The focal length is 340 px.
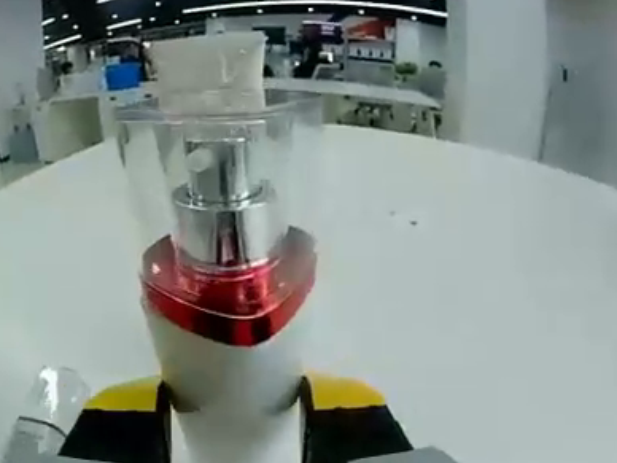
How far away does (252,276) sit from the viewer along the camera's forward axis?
0.071 meters

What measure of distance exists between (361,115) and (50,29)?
4.912 meters

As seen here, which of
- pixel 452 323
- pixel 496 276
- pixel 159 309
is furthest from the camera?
pixel 496 276

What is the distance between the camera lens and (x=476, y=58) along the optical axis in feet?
6.519

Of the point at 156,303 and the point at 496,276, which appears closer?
the point at 156,303

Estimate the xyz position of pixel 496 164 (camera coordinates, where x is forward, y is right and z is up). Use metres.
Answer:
(0.714, 0.465, 0.155)

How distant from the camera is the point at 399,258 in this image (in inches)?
12.79

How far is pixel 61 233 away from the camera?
0.315m

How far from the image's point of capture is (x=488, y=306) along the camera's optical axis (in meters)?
0.267

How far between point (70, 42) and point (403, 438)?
6.024m

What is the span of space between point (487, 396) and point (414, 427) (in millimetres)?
62

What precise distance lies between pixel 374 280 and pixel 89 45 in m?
5.833

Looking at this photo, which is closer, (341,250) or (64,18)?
(341,250)

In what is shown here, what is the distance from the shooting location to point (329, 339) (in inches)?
8.89

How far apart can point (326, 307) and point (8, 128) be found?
15.941 feet

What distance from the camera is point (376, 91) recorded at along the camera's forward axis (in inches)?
100.71

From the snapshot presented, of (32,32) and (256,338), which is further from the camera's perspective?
(32,32)

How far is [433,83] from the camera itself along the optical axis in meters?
3.427

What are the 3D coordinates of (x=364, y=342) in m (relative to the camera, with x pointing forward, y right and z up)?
(0.225, 0.042, -0.077)

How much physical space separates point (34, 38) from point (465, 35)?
5.074 meters

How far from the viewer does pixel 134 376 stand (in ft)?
0.575

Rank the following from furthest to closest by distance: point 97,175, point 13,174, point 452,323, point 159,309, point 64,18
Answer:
point 64,18 → point 13,174 → point 97,175 → point 452,323 → point 159,309

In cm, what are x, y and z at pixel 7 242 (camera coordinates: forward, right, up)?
(28.4, -35.6, -1.4)
